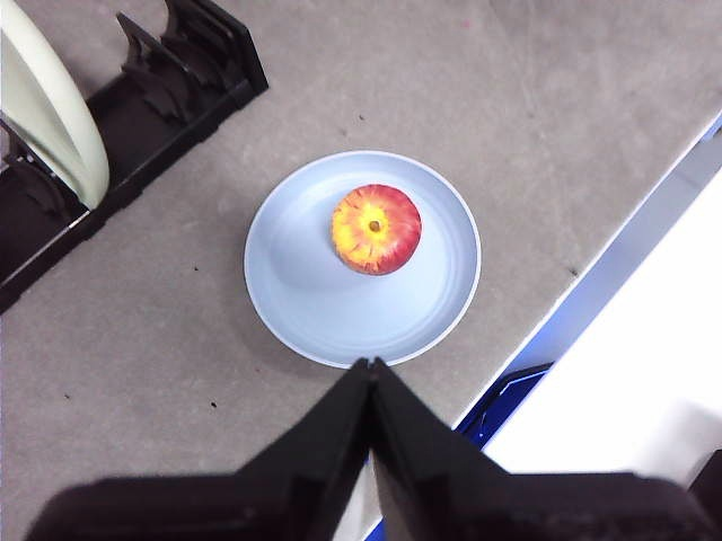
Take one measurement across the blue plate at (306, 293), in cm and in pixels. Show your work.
Physical span: about 19.8 cm
Edges: (243, 267), (480, 250)
Span in the image = sqrt((480 - 243)^2 + (267 - 250)^2) = 238 px
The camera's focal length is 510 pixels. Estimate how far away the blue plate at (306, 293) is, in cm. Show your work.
Distance from the camera = focal length * physical span / span in the image = 510 * 19.8 / 238 = 42.4 cm
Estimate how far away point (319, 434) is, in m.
0.090
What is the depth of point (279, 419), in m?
0.410
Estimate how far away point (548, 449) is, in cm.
38.8
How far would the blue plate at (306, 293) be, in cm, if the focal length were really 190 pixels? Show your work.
Distance from the camera = focal length * physical span / span in the image = 190 * 19.8 / 238 = 15.8 cm
